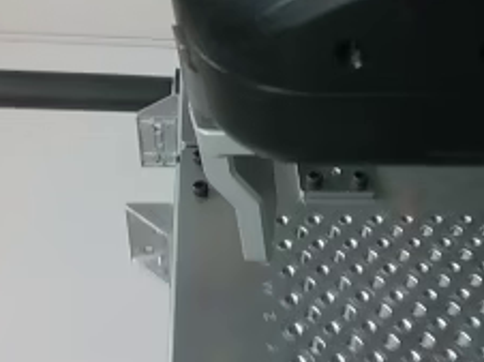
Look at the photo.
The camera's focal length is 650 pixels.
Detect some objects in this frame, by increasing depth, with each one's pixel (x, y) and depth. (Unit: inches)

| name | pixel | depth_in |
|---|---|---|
| metal bracket | [148, 223] | 15.8 |
| metal bracket | [315, 183] | 16.5 |
| metal bracket | [157, 125] | 18.8 |

